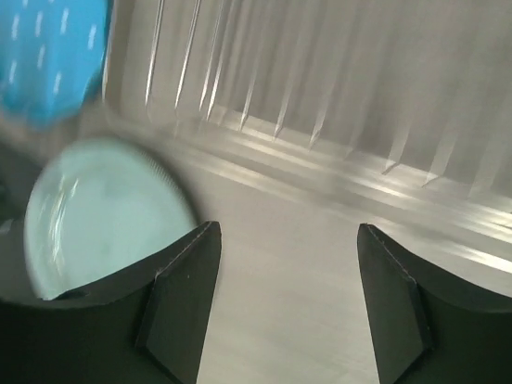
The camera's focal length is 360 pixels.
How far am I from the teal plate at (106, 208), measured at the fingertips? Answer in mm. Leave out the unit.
302
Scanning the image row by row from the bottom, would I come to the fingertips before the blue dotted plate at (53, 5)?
yes
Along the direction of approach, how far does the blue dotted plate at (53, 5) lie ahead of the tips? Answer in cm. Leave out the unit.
27.8
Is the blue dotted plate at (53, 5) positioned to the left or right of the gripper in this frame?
left
